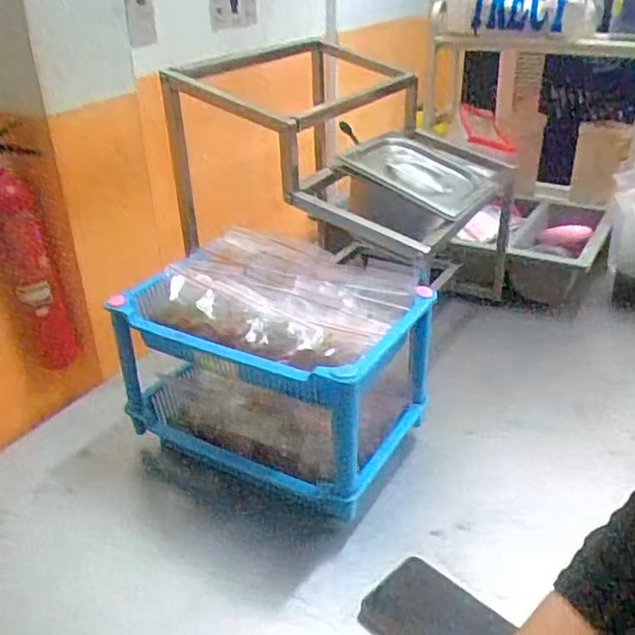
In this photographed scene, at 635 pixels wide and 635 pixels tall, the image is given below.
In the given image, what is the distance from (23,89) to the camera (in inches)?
58.58

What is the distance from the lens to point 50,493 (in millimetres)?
734

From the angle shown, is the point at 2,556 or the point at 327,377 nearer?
the point at 327,377

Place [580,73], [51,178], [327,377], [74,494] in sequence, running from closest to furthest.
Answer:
1. [327,377]
2. [74,494]
3. [580,73]
4. [51,178]

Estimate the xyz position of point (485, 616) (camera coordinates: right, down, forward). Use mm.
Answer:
(145, 258, 562)

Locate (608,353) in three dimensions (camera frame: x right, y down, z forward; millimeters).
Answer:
(490, 60, 1095)

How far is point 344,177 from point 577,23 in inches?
28.74

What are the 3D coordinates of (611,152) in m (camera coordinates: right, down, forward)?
(0.574, -0.324, 1.272)

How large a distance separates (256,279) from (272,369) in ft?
0.545

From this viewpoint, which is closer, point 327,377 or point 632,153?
point 327,377

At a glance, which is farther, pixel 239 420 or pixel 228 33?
pixel 228 33

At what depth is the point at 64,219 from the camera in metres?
1.753

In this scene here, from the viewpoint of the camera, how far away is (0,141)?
1.570 meters

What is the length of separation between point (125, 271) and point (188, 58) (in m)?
0.917

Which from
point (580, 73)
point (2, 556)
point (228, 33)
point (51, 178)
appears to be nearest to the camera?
point (2, 556)

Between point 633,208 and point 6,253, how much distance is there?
150.1cm

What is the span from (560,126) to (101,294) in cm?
133.1

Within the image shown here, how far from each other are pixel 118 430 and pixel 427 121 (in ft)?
3.151

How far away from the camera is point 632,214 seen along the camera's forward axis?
1009 millimetres

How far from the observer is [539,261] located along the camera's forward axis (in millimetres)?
1043

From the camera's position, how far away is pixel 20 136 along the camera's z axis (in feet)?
5.159

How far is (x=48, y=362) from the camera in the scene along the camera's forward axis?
1899 mm

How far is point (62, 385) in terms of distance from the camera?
1.951 metres
